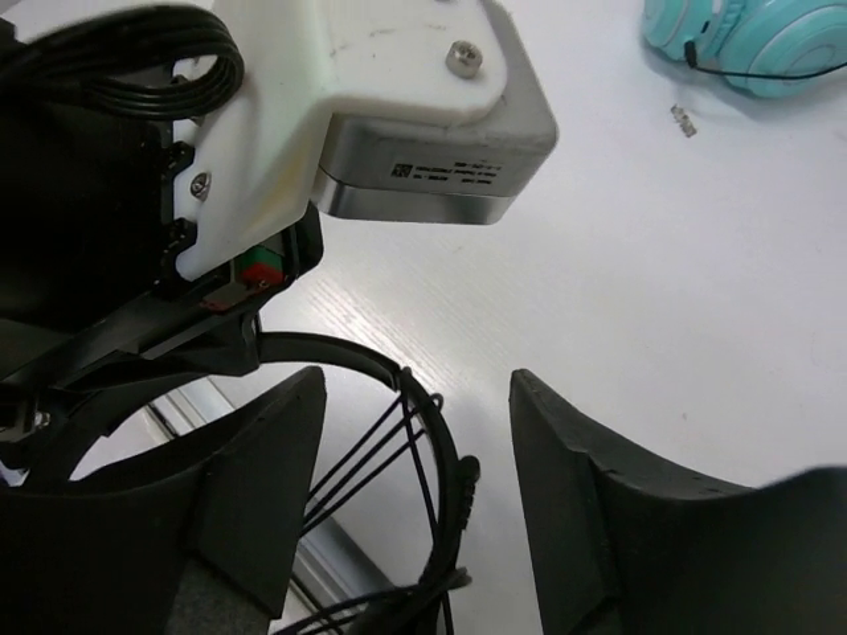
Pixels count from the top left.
In which direction and by how much should the end effector translate sideways to align with the earcup at <671, 23> in cm? Reply in plain English.
Lining my fingers up with the earcup at <671, 23> takes a sideways move of 17.6 cm right.
Does the headphones at <769, 46> lie left or right of the jaws? Reply in plain English.
From the hand's current position, the headphones at <769, 46> is to the right.
camera to the headphones at <769, 46> distance pls
Use cm. Reply in plain English.
The headphones at <769, 46> is at a depth of 35.1 cm.
What distance along the pointing axis separates the jaws from the earcup at <671, 23> in cm? Reply in plain English.
The earcup at <671, 23> lies ahead of the gripper tips, along the gripper axis, by 32.4 cm.
